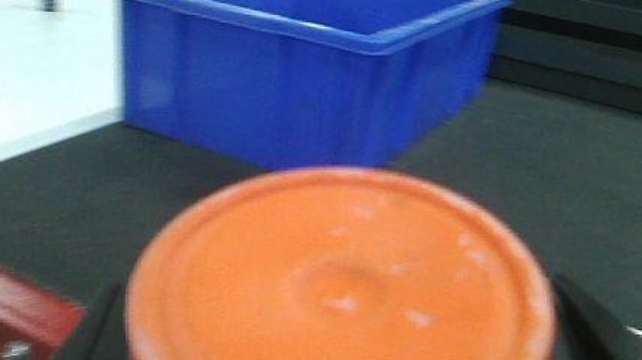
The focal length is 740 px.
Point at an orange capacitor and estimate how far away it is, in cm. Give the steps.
Location: (342, 326)
Opposite edges: (129, 338), (551, 338)
Apparent span = 551 - 129 = 422 px
Physical span ~ 4.4 cm
Distance from the camera = focal length * physical span / apparent span = 740 * 4.4 / 422 = 7.7 cm
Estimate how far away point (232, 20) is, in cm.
76.2
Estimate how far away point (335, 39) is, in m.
0.713
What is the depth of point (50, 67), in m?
1.121
